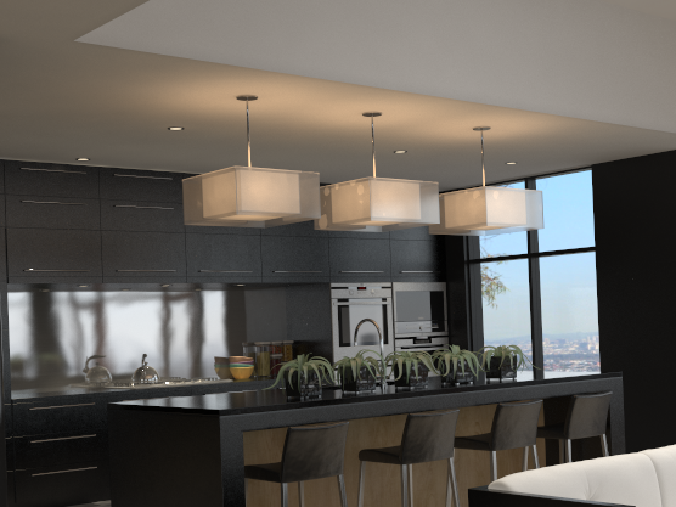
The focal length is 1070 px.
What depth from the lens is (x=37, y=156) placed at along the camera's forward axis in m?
7.76

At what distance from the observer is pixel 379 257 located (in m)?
9.88

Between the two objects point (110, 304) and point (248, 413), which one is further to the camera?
point (110, 304)

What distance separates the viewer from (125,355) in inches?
354

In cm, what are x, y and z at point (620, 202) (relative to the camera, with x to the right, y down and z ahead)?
(233, -42, 877)

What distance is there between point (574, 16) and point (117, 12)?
11.7 ft

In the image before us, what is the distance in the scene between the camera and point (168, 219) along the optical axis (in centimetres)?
857

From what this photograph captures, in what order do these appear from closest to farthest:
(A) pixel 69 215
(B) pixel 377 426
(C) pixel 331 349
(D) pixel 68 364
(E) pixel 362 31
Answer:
(E) pixel 362 31, (B) pixel 377 426, (A) pixel 69 215, (D) pixel 68 364, (C) pixel 331 349

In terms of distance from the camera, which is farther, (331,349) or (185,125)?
(331,349)

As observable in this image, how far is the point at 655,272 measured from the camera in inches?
334

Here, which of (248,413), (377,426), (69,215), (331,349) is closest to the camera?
(248,413)

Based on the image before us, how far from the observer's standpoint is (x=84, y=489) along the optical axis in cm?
795

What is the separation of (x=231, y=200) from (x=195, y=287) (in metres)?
3.90

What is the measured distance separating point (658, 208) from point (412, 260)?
2517 millimetres

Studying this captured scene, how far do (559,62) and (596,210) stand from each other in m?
2.38

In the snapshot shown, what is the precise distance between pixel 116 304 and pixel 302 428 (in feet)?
13.5

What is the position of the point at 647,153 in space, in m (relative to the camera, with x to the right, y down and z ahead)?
(2.48, -0.80, 8.53)

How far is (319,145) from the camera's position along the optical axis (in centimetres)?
767

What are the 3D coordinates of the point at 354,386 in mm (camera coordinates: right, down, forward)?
(93, 744, 5988)

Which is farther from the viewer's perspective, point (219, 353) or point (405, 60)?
point (219, 353)

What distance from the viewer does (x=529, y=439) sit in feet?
20.8

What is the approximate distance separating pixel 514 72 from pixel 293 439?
2.77m

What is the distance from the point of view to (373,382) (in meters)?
6.05
